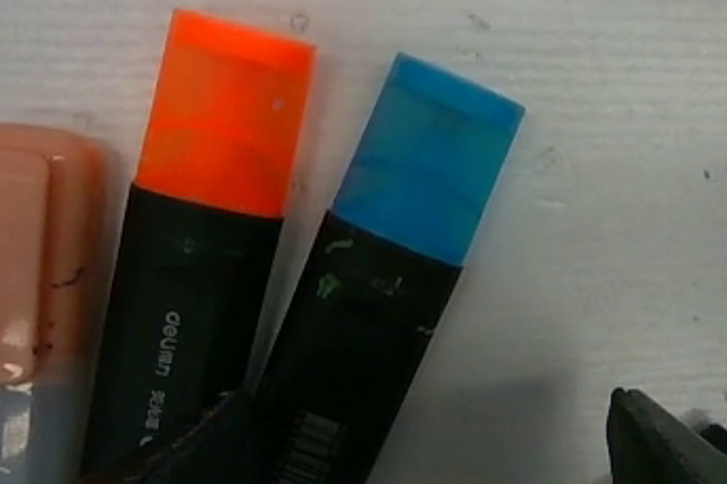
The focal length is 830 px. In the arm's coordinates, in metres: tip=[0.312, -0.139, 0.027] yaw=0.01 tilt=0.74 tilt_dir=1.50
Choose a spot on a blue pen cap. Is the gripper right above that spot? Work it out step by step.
Blue pen cap: at (417, 189)
Where the gripper would land: (440, 380)
Offset right in the picture: about -0.005 m
Offset up in the picture: about 0.039 m
Picture right, in the arm's axes = (cos(yaw), sin(yaw)) = (cos(0.01), sin(0.01)) = (1.000, 0.010)
Picture up, in the arm's axes = (-sin(yaw), cos(yaw)) = (-0.010, 1.000)
Move = offset right * picture right + offset up * picture up = -0.005 * (1.000, 0.010) + 0.039 * (-0.010, 1.000) = (-0.005, 0.039) m
Goal = tip + move = (0.312, -0.139) + (-0.005, 0.039) = (0.307, -0.100) m
Distance to move = sqrt((-0.005)^2 + 0.039^2) = 0.039 m
Lined up (within 0.02 m)? 0.039 >= 0.02, so no
